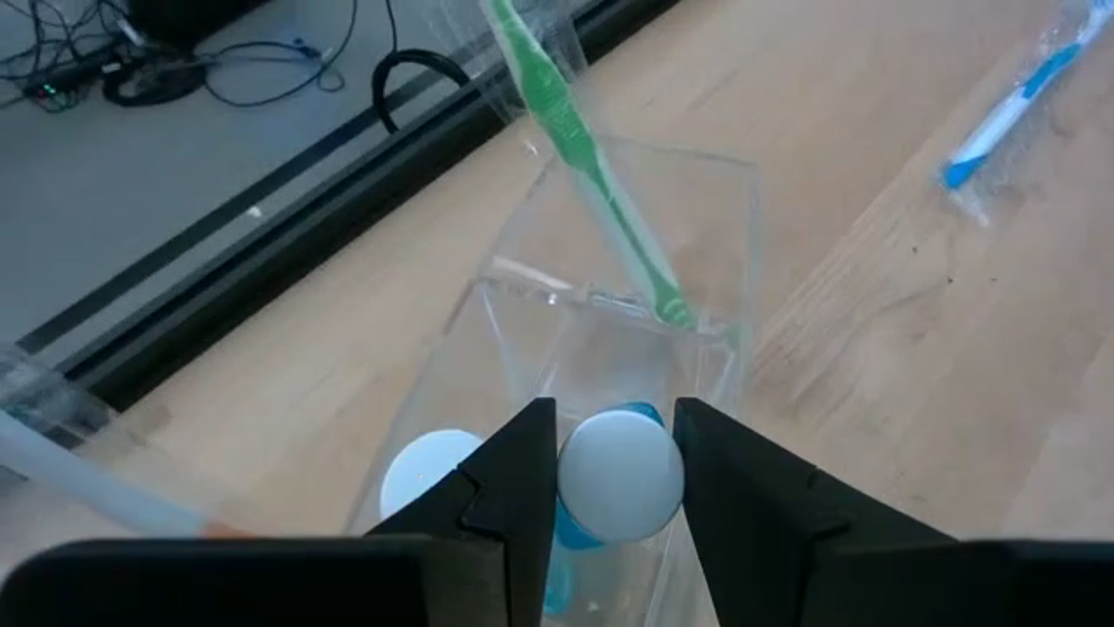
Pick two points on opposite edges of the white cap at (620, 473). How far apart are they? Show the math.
Real span ≈ 2.1 cm
Opposite edges: (620, 411), (620, 542)
Span in pixels = 542 - 411 = 131 px
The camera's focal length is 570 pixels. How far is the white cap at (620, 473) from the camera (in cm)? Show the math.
Distance from the camera = focal length × real span / span in pixels = 570 × 2.1 / 131 = 9.1 cm
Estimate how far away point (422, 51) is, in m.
1.283
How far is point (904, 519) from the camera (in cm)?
6.2
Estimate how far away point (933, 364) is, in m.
0.201
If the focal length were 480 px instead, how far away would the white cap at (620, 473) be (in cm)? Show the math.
Distance from the camera = focal length × real span / span in pixels = 480 × 2.1 / 131 = 7.7 cm
